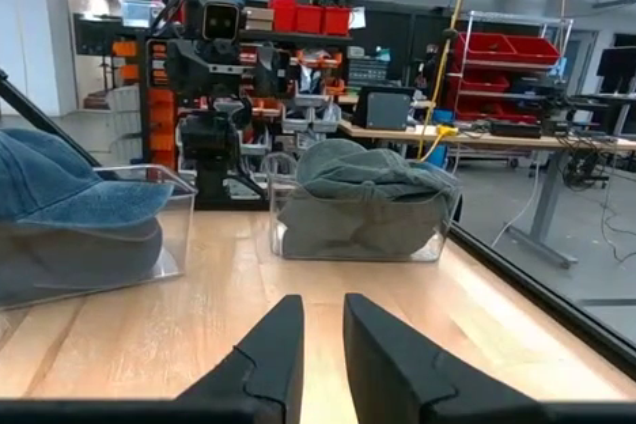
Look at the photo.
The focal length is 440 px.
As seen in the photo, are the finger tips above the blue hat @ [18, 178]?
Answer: No.
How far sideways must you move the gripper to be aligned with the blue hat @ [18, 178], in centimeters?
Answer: About 24.4 centimeters to the left.
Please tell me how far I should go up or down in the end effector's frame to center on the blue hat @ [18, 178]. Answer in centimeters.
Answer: Move 3.3 centimeters down.
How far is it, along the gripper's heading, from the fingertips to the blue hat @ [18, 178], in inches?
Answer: Around 11.3 inches forward.
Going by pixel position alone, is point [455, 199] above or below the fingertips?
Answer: In the photo, point [455, 199] is above the fingertips.
